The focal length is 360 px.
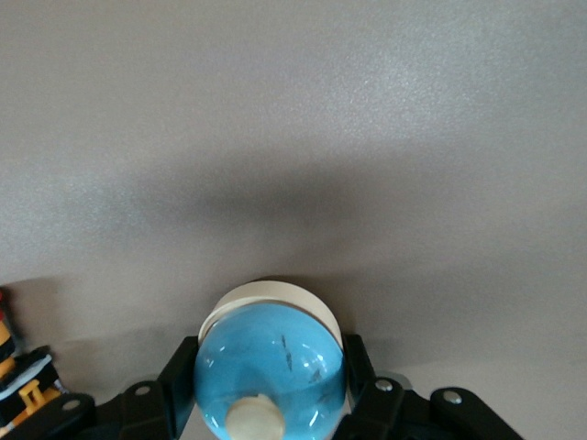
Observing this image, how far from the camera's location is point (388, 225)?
14.1 centimetres

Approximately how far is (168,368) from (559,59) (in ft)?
0.578

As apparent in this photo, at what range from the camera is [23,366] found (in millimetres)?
159

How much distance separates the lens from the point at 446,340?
0.149 metres

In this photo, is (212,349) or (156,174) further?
(156,174)

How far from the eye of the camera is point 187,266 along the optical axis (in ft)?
0.508

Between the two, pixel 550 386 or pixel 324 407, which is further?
pixel 550 386

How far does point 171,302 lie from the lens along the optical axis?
0.523 feet

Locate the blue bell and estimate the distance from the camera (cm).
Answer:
(271, 371), 11.8 cm

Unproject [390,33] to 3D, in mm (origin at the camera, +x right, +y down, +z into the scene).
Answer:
(34, -67, 126)

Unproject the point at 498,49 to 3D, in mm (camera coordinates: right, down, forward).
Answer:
(71, -60, 123)

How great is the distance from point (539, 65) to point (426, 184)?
2.17 inches

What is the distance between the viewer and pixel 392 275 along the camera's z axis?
146 millimetres

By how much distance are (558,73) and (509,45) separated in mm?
20

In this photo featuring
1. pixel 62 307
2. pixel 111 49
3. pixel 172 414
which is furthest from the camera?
pixel 62 307

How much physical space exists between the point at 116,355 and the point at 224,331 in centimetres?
7.8

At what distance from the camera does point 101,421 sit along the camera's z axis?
104 mm

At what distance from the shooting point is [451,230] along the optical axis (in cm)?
13.9
